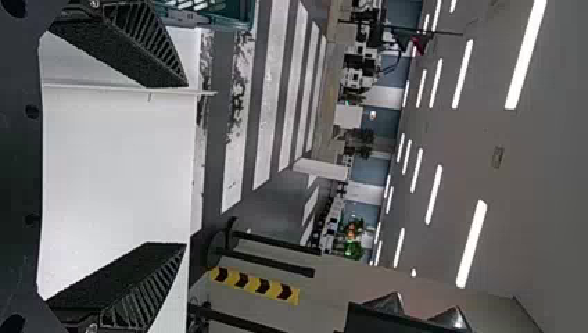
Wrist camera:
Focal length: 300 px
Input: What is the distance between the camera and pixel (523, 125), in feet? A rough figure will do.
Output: 10
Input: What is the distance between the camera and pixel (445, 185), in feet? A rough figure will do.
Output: 18
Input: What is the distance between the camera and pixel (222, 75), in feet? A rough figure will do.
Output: 7
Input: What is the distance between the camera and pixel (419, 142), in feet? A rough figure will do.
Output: 29
